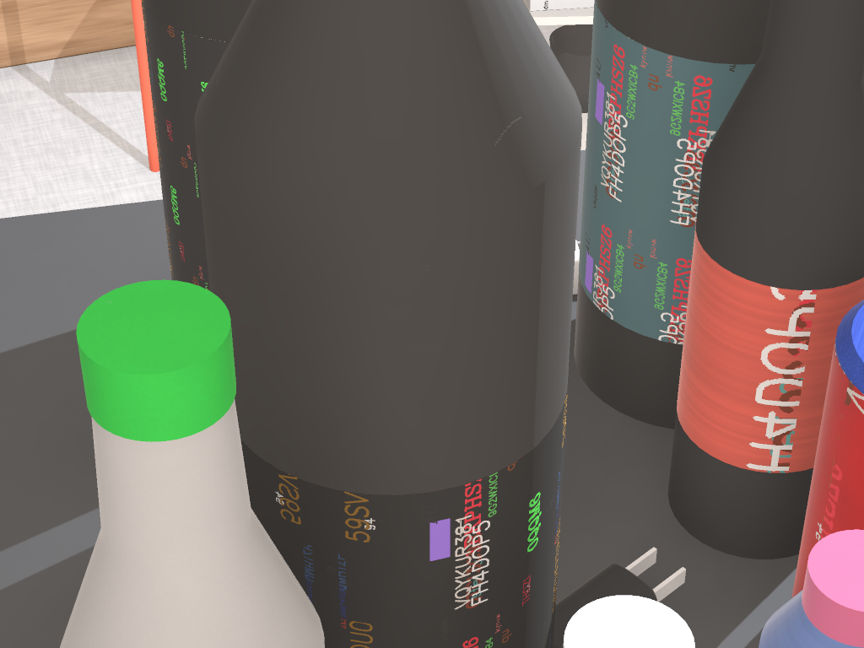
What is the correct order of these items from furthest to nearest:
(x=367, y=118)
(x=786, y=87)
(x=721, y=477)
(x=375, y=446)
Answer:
(x=721, y=477) → (x=786, y=87) → (x=375, y=446) → (x=367, y=118)

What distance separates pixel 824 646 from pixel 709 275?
140mm

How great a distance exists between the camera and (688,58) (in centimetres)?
59.7

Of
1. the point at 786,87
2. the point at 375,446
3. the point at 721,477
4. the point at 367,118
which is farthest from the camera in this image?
the point at 721,477

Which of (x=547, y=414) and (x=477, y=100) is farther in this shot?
(x=547, y=414)

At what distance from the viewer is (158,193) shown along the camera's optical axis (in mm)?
2430

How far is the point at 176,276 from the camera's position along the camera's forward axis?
69.2cm

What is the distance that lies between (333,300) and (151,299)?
4.7cm

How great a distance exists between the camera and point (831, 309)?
573 mm

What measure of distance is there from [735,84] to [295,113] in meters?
0.245

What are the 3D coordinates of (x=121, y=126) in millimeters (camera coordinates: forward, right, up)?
(2558, -424, 270)

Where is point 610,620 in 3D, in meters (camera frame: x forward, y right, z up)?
(0.433, 0.041, -0.069)

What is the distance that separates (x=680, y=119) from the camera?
61.1 cm

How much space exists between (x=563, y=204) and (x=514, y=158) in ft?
0.078

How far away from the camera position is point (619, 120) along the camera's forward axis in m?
0.628

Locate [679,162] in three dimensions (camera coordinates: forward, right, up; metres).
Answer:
(0.621, 0.082, 0.054)

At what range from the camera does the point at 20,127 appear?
100.66 inches

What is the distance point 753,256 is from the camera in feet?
1.853

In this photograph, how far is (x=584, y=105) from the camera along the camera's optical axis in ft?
8.377

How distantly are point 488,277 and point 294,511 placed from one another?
0.084m

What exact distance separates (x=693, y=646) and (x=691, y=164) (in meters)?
0.232

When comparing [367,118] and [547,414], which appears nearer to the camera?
[367,118]
